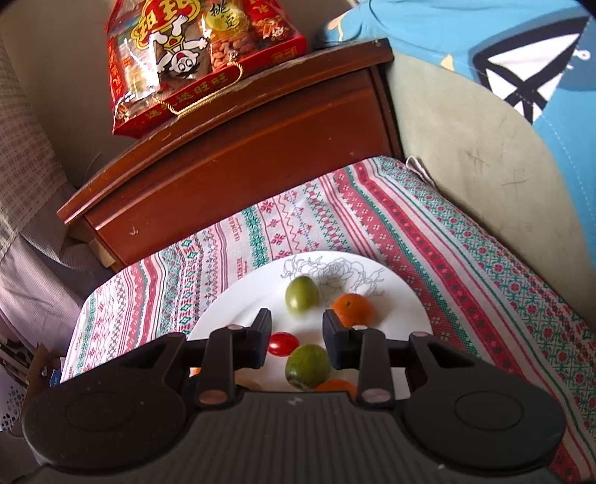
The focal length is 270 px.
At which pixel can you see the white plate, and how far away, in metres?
[231, 302], 0.259 metres

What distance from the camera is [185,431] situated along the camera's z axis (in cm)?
4.4

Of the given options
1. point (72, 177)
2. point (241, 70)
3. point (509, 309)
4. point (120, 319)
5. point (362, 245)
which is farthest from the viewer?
point (72, 177)

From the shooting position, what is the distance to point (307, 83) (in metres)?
0.263

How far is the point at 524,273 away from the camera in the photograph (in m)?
0.158

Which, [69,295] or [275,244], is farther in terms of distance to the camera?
[69,295]

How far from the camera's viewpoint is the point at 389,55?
0.250m

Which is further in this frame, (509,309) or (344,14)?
(344,14)

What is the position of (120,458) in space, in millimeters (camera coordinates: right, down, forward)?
(-31, 38, 32)

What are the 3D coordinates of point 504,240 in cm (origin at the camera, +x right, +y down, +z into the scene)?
(19.3, -0.9, 20.0)

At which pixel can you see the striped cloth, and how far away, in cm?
(428, 238), 23.0 cm

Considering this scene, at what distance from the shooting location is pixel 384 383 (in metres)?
0.062

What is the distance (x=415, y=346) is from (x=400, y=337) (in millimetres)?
108

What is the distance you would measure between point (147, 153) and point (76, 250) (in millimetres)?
377

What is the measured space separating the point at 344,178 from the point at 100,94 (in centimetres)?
69.5

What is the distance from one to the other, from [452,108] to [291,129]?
183 mm

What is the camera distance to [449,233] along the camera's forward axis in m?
0.218

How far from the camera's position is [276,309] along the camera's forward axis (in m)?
0.242

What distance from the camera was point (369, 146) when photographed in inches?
13.16
